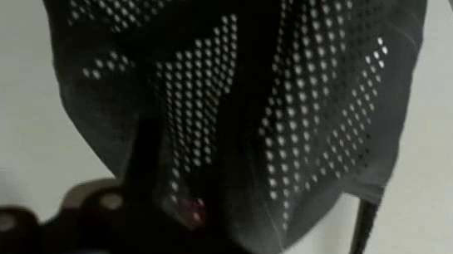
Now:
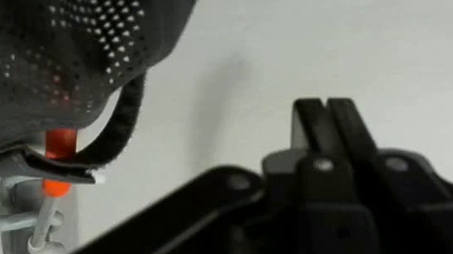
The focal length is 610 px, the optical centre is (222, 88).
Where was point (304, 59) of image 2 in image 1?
[437, 125]
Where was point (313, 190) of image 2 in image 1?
on the gripper
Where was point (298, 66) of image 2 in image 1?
[431, 134]
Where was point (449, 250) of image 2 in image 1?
on the gripper
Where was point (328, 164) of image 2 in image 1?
on the gripper
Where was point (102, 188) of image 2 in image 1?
out of view
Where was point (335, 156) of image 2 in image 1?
on the gripper
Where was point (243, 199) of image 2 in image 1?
on the gripper
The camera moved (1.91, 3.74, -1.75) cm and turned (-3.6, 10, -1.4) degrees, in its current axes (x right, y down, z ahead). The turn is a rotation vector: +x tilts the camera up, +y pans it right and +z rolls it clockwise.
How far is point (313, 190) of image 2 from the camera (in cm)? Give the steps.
Match in image 1: it moves with the camera, so can't triangulate
Depth ~ 11.9 cm
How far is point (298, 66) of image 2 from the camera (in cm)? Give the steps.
Match in image 1: (431, 134)
Lens distortion: small
With the camera's turn undone = (431, 134) rotated by (3.6, -10, 1.4) degrees = (317, 98)
Parallax in y = 98 - 66 = 32 px
Pixels from centre = 98 - 88 = 10 px
Depth = (focal length * move down - pixels from centre * move ahead) / parallax = (610 * 3.74 - 10 * (-1.75)) / 32 = (2281.4 - (-17.5)) / 32 = 2298.9 / 32 = 71.8 cm
